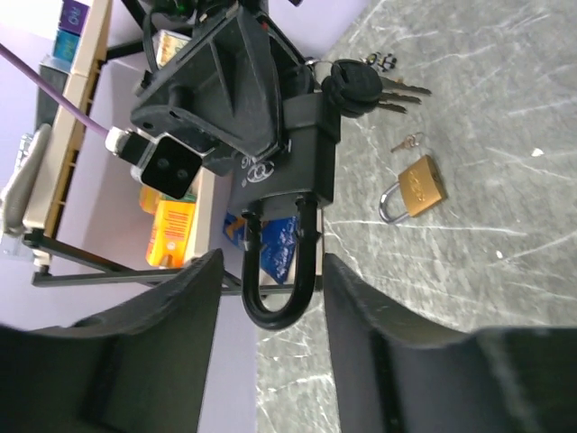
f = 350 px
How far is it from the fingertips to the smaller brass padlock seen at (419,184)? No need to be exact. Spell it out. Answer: Three hundred forty-seven millimetres.
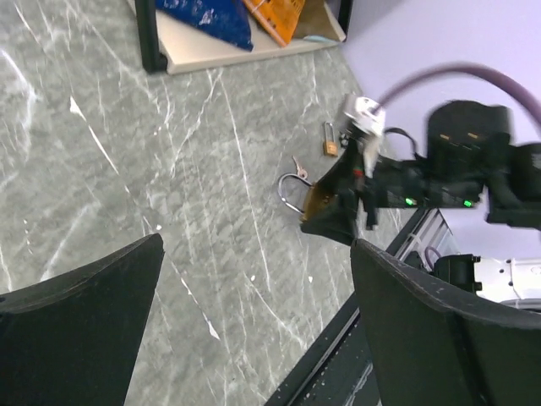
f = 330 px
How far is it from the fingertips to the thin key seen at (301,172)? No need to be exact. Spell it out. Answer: Four hundred twenty-two millimetres.
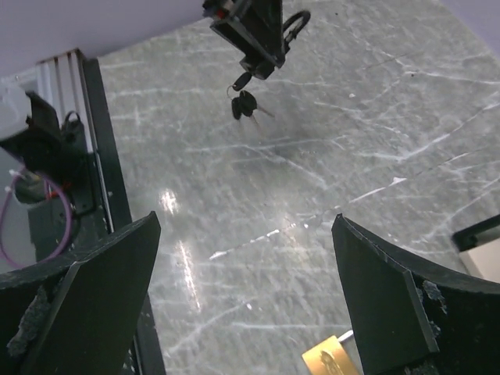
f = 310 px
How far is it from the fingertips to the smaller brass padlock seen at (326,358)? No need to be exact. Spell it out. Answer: Three hundred sixteen millimetres.
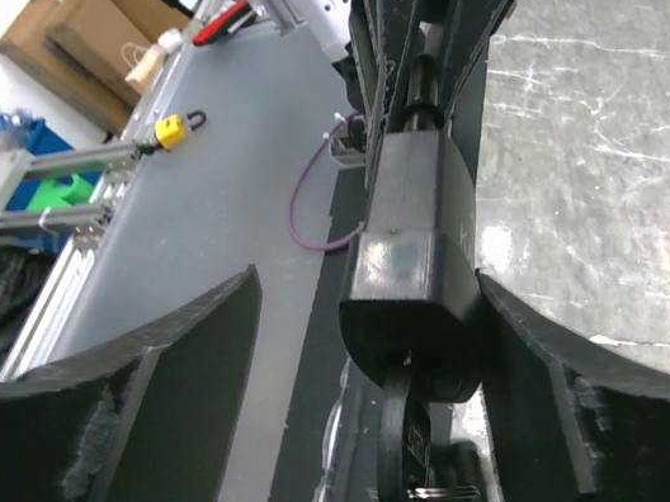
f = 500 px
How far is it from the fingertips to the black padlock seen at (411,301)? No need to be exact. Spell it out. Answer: Fifty-three millimetres.
